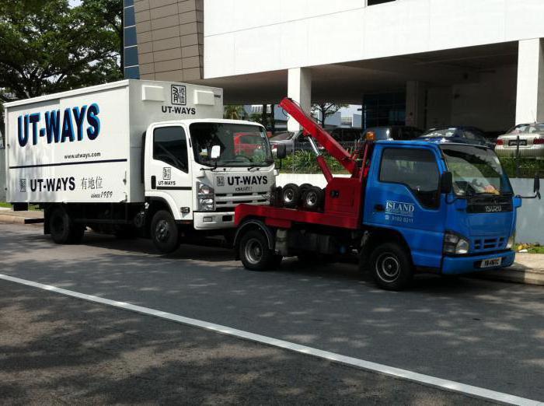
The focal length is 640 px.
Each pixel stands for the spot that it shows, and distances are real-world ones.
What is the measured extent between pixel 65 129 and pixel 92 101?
1.16 m

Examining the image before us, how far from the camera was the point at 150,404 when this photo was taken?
456 centimetres

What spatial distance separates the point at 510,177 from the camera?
13445mm

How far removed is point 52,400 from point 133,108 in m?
8.08

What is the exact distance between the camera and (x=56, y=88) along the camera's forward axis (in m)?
39.9

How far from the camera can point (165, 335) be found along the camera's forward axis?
643 cm

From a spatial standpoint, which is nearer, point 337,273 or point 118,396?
point 118,396

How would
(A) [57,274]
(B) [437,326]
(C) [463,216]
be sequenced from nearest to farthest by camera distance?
1. (B) [437,326]
2. (C) [463,216]
3. (A) [57,274]

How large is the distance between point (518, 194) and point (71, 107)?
9.53 m

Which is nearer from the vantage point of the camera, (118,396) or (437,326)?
(118,396)

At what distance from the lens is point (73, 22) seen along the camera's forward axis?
125 ft

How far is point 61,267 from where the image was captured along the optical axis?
10727mm

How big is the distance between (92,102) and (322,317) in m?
7.59

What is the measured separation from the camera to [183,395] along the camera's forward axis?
15.6 feet

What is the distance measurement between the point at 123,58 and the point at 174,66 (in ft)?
15.6

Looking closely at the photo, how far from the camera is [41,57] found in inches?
1469

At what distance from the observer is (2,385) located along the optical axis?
4988 mm

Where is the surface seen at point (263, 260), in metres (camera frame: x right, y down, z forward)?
(-0.13, 0.92, 10.38)

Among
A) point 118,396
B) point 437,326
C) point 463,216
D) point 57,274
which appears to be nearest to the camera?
point 118,396

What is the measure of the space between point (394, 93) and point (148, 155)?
1261 inches

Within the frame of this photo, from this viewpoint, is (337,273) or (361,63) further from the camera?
(361,63)

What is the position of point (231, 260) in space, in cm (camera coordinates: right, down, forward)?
(-74, 106, 1190)

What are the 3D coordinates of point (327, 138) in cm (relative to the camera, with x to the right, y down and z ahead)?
(90, -104, 1048)
